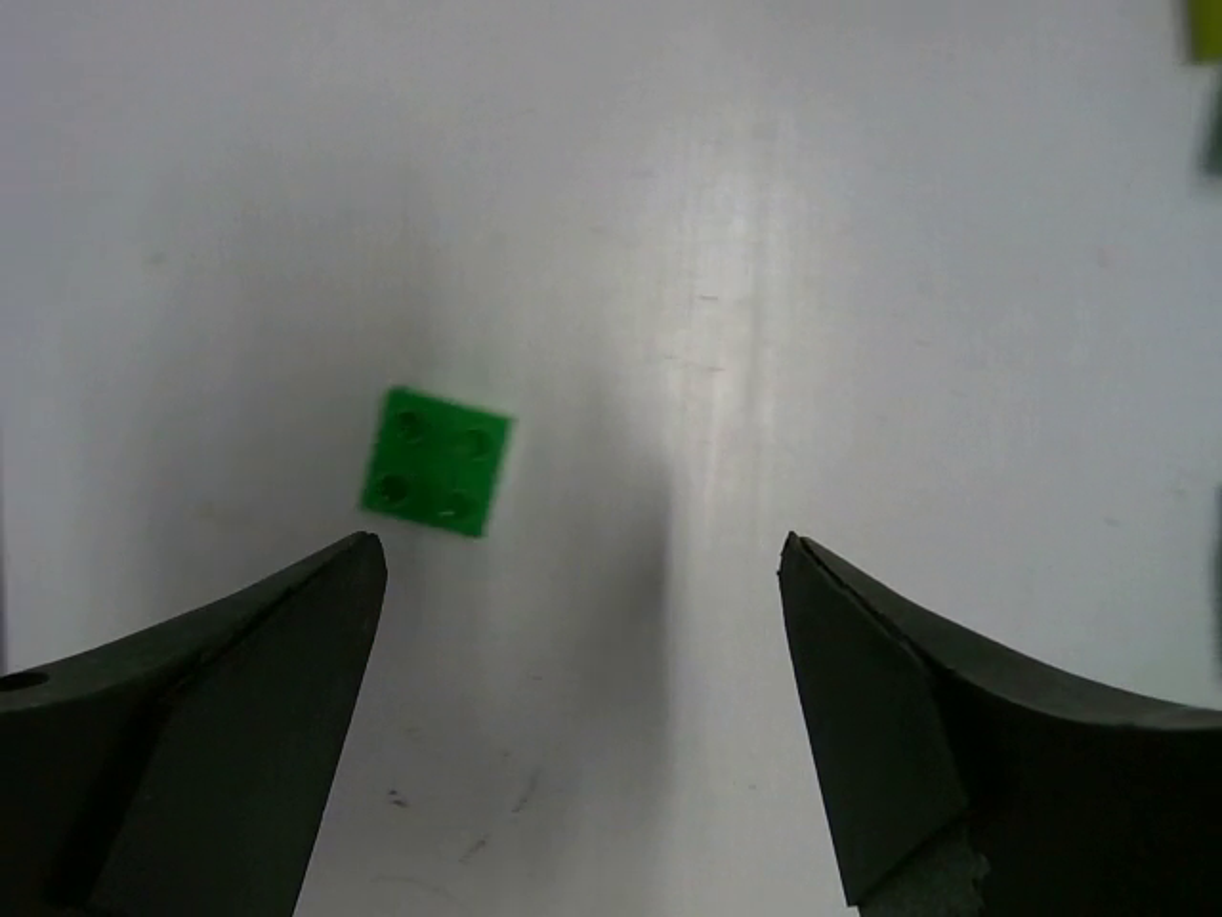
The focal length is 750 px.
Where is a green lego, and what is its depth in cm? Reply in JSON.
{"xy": [440, 449], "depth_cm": 18.2}
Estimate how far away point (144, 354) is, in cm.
19.2
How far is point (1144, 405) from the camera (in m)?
0.220
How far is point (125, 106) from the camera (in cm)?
18.4
